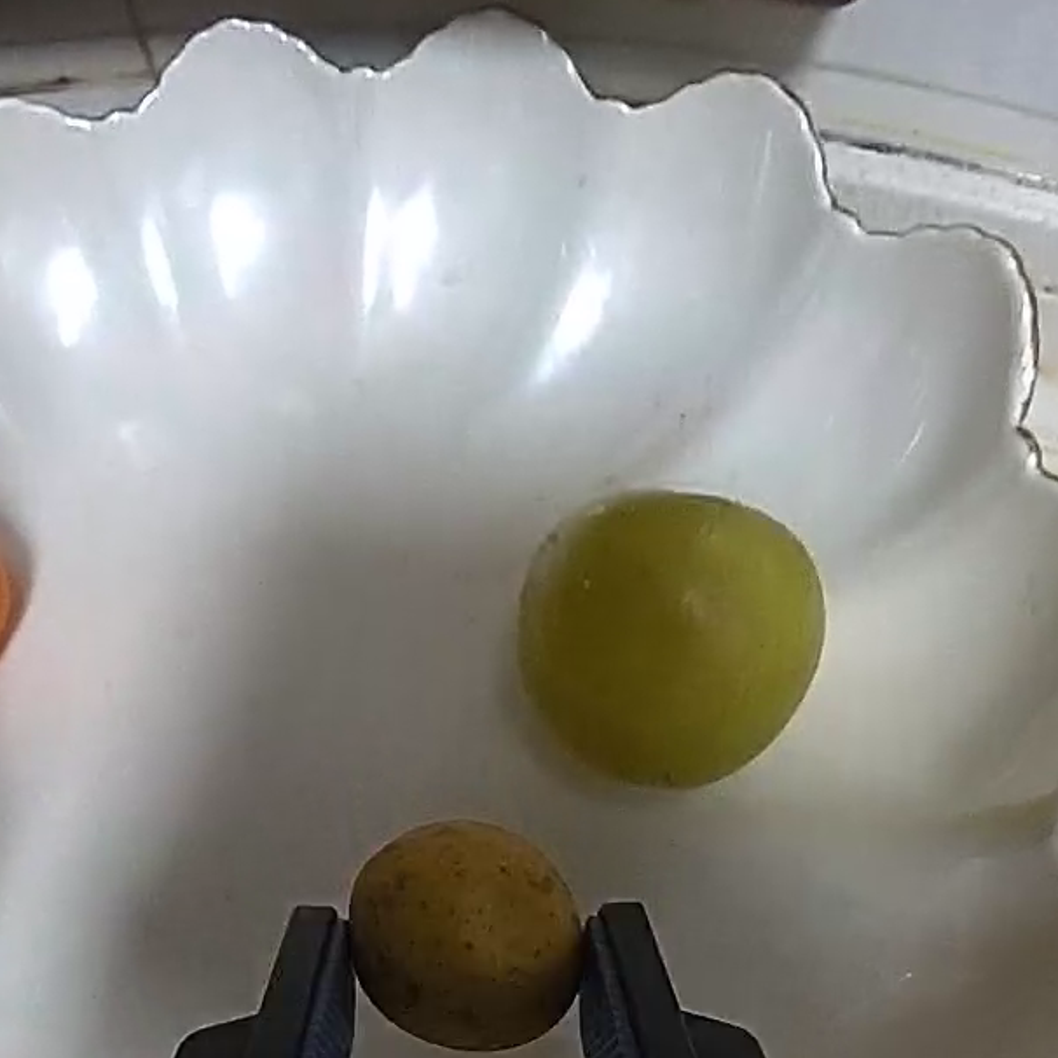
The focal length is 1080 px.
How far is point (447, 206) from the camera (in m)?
0.22
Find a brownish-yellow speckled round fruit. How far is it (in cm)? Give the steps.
Location: (467, 934)
Opposite edges: (351, 936), (583, 936)
Size in the image = 583 − 351 = 232 px
Real size ≈ 2.5 cm
Distance from the camera = focal length × real size / size in the image = 1080 × 2.5 / 232 = 11.6 cm
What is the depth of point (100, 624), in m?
0.21
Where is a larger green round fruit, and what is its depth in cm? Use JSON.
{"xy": [669, 634], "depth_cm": 14.9}
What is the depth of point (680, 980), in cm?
15.7
